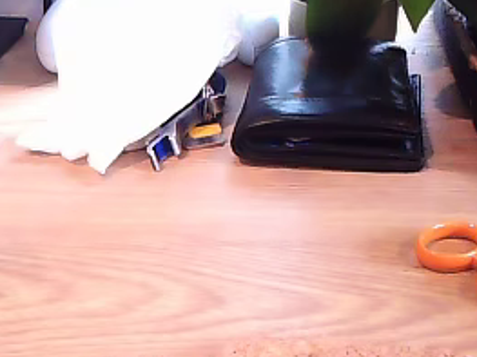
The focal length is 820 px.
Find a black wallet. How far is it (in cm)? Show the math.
Location: (329, 106)
Endpoints: (245, 100), (419, 109)
Size in pixels = sqrt((419 - 245)**2 + (109 - 100)**2) = 174 px
True size ~ 8.8 cm
Distance from the camera = focal length * true size / size in pixels = 820 * 8.8 / 174 = 41.5 cm
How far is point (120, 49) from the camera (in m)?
0.461
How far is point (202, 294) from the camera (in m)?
0.350
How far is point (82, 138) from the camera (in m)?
0.450
